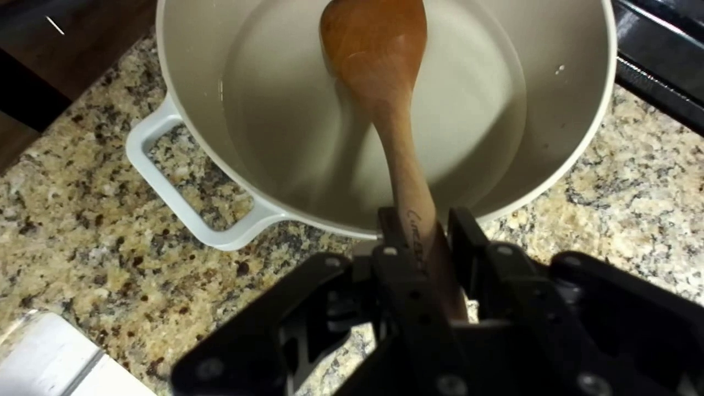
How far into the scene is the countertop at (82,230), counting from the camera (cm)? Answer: 28.8 centimeters
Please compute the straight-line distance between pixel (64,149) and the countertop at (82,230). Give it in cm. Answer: 6.5 centimeters
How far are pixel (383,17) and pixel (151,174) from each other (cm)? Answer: 20.7 centimeters
